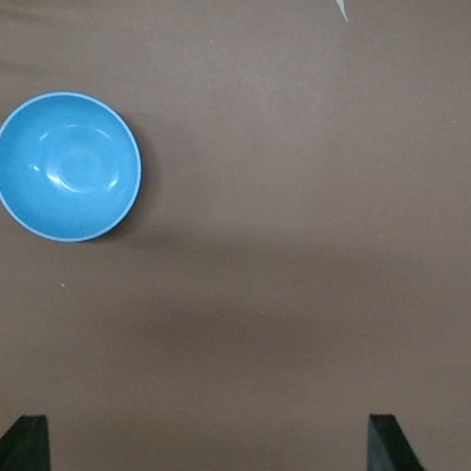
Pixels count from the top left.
shift to point the fingers at the blue bowl seen at x=64, y=152 - Left by 0.165 meters / up by 0.098 meters.
measured depth of the blue bowl seen at x=64, y=152 - 0.524 meters.
